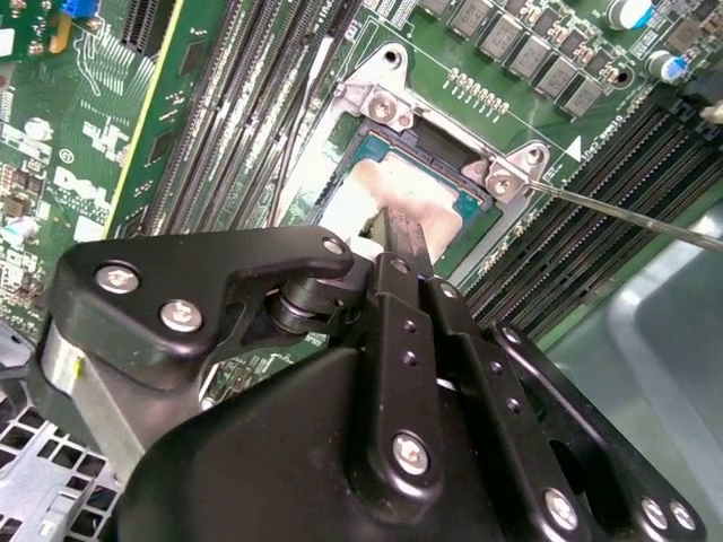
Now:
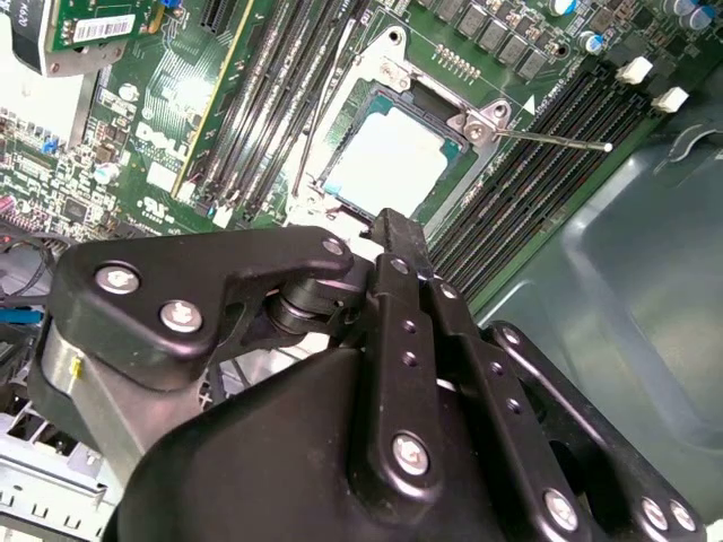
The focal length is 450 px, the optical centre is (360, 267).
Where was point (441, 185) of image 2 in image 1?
[453, 249]
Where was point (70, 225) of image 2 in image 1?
out of view
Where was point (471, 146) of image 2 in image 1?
[494, 201]
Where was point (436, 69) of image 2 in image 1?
[449, 101]
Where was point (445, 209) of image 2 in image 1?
[458, 276]
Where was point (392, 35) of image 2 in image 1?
[389, 56]
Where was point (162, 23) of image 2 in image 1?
[72, 38]
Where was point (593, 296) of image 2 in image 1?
[664, 414]
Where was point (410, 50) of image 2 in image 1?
[414, 75]
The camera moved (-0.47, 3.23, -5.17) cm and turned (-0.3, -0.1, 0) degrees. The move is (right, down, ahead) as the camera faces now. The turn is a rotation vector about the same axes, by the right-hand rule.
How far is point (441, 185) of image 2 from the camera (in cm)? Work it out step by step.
Match in image 1: (453, 249)
Lens distortion: small
Without the rotation = (453, 249) rotated by (0.3, 0.1, 0) degrees = (454, 247)
Disparity in y = 247 − 185 = 62 px
Pixels from centre = 247 − 267 = -20 px
Depth = (focal length × move down − pixels from centre × move ahead) ÷ disparity = (450 × 3.23 − (-20) × (-5.17)) ÷ 62 = (1453.5 − 103.4) ÷ 62 = 1350.1 ÷ 62 = 21.8 cm
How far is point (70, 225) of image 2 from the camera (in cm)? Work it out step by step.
Match in image 1: out of view, so can't triangulate
Depth ≈ 24.8 cm
